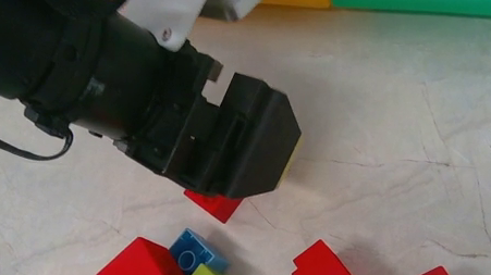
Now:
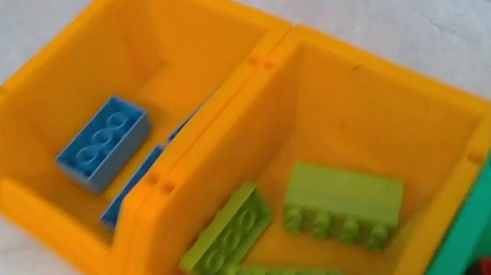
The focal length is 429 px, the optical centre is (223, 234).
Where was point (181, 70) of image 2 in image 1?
out of view
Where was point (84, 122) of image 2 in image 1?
out of view
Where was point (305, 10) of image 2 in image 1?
out of view
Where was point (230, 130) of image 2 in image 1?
out of view
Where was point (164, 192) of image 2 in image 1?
out of view
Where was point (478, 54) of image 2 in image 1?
out of view
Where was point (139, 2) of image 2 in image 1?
out of view
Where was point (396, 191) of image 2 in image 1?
out of view
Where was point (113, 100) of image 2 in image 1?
out of view
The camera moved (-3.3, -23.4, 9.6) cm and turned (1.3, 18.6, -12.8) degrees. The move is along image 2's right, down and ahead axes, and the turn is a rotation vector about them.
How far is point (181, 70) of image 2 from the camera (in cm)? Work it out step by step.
Same point in image 1: out of view, so can't triangulate
Estimated depth ≈ 31.9 cm
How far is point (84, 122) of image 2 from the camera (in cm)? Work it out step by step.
Same point in image 1: out of view, so can't triangulate
Estimated depth ≈ 29.3 cm
